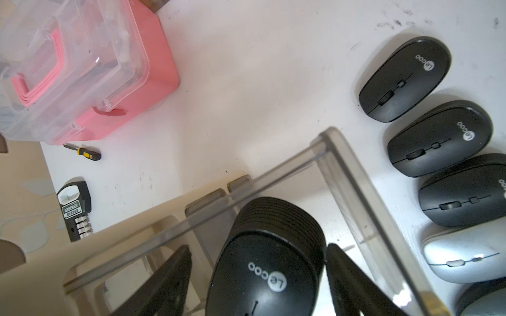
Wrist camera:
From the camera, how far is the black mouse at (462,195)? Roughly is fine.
The camera sees the black mouse at (462,195) at a depth of 7 inches.
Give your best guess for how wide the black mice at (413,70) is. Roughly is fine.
The black mice at (413,70) has a width of 2 inches.
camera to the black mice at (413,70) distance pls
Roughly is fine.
The z-distance from the camera to the black mice at (413,70) is 8 inches.
